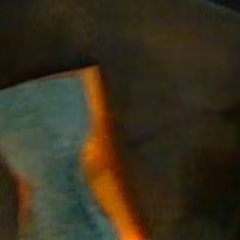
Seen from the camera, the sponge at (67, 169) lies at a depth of 27.2 centimeters.
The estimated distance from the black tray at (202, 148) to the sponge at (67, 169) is 6.8 centimeters.
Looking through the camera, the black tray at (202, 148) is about 28.3 centimeters away.
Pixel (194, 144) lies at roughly 28.4 centimeters from the camera.
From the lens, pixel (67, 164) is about 27.2 centimeters away.
